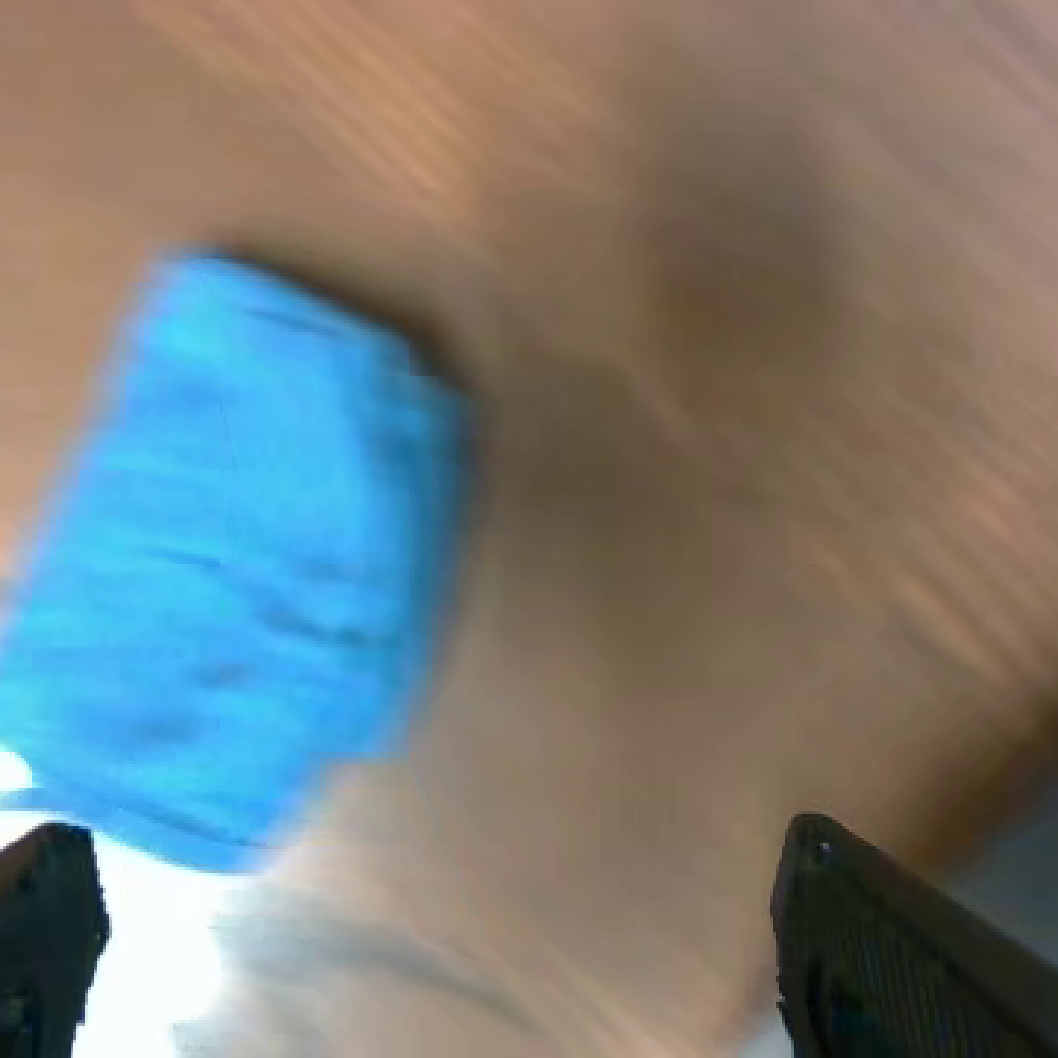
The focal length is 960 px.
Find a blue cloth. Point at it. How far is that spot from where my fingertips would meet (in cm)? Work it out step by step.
Where the fingertips would meet: pixel (405, 868), depth ≈ 9.5 cm
Blue cloth: pixel (210, 645), depth ≈ 29.0 cm
Forward = object depth - fingertip depth = 29.0 - 9.5 = 19.5 cm
Right of the fingertips ≈ -6.1 cm
Down from the fingertips ≈ 0.1 cm
Total distance = √(forward² + right² + down²) = √(19.5² + (-6.1)² + 0.1²) = 20.4 cm
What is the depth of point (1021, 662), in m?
0.34
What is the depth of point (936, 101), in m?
0.36
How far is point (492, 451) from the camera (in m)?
0.33
